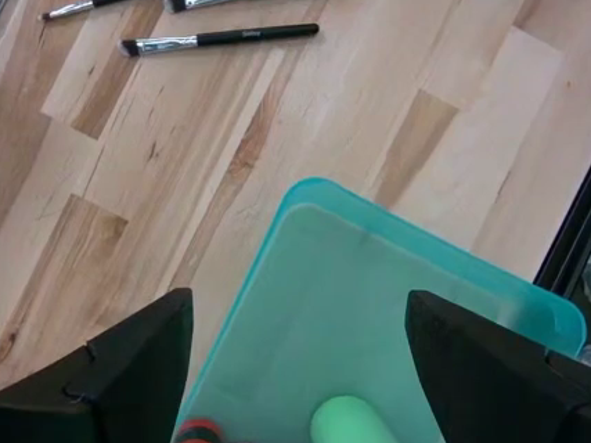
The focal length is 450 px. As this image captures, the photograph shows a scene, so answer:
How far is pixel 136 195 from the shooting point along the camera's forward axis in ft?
0.984

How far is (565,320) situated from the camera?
26.6cm

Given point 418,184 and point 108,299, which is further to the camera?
point 418,184

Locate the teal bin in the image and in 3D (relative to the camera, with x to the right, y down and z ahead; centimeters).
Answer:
(393, 314), at (6.8, 6.5, 31.8)

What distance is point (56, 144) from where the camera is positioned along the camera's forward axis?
0.294 m

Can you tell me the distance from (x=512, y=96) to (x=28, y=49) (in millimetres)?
337

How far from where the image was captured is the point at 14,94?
29.1 cm

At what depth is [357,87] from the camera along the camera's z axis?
318 millimetres

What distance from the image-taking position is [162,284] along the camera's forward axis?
30.1 centimetres

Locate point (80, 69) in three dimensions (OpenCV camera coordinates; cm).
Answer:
(-14.7, -10.4, 29.6)

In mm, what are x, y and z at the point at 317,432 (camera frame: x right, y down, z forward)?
(14, 136, 285)

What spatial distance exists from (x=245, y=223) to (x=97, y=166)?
4.28 inches

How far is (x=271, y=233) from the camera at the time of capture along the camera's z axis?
31.0 centimetres

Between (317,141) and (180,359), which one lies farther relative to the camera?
(317,141)

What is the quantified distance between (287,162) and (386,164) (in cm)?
6.9

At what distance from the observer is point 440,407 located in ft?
0.294

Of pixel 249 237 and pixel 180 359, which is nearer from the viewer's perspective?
pixel 180 359

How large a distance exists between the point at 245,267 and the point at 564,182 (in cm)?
23.3
